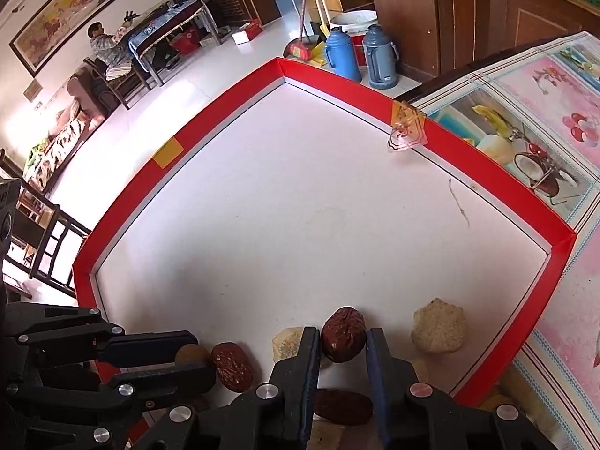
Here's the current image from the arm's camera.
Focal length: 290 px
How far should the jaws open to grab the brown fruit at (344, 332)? I'd put it at 2.3 centimetres.
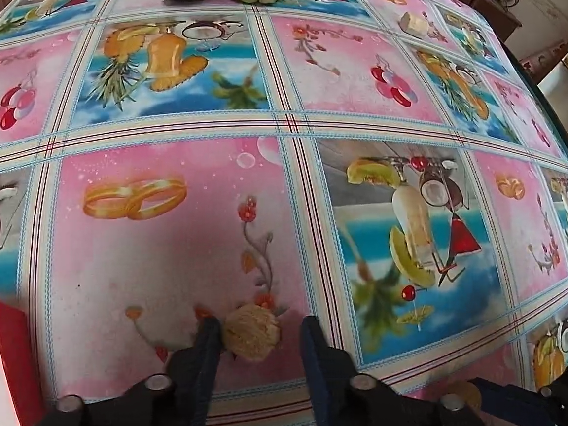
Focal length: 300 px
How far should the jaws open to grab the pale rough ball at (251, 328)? I'd put it at 2.3 centimetres.
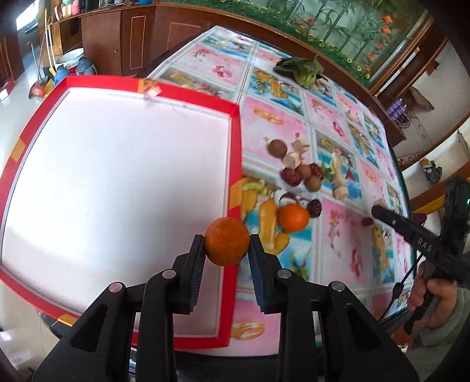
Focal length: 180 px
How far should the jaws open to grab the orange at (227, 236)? I'd put it at 2.7 centimetres.
